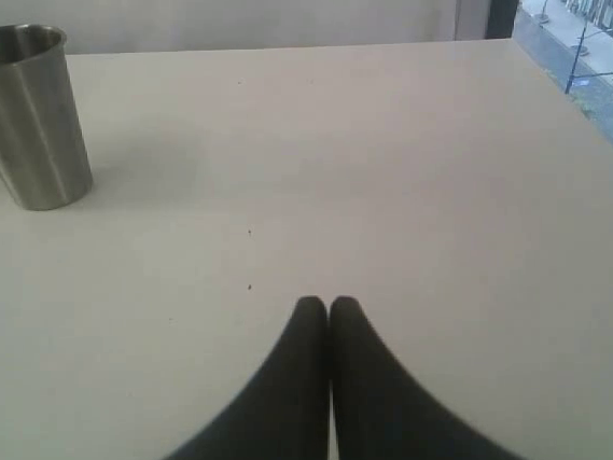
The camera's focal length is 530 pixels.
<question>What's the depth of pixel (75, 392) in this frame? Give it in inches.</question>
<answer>11.8 inches.</answer>
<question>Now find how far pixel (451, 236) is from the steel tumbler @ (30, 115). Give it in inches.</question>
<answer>12.6 inches.</answer>
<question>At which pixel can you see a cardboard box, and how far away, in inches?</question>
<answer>Cardboard box not found.</answer>
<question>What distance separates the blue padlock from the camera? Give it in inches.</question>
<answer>No blue padlock visible.</answer>
